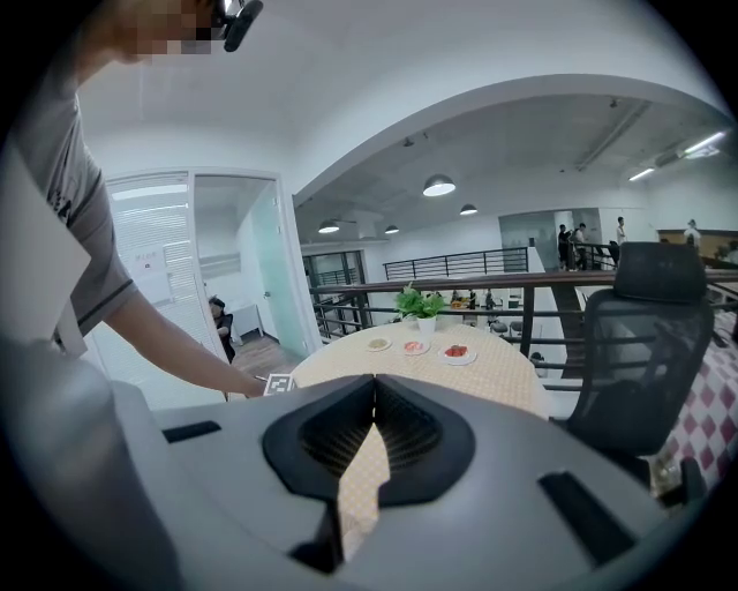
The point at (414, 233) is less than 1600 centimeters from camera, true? yes
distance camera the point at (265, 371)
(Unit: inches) 83.8 inches
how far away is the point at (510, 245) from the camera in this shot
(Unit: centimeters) 502.7 centimeters
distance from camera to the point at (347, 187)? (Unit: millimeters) 4400 millimeters
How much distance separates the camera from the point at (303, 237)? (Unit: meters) 4.851 meters
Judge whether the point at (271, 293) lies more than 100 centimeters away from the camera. yes
